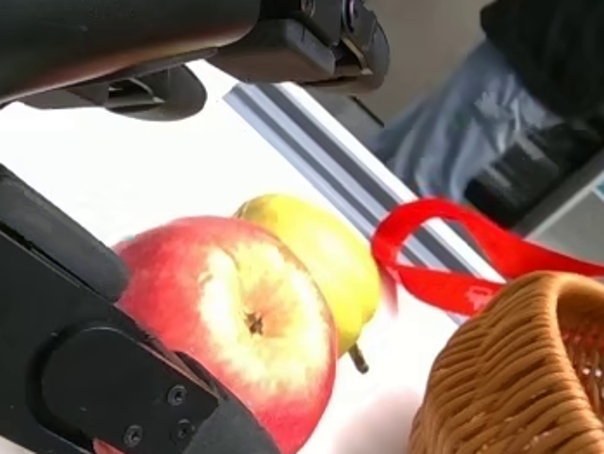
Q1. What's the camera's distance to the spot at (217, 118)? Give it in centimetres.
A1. About 42 centimetres from the camera.

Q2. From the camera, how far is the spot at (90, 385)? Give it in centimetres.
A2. Maybe 10 centimetres.

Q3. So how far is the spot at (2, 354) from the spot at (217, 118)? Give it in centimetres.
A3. ~34 centimetres

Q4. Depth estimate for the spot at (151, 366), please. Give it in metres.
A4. Estimated at 0.11 metres.

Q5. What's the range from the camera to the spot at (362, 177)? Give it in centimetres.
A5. Estimated at 49 centimetres.

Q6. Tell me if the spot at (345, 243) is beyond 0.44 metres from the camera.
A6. No

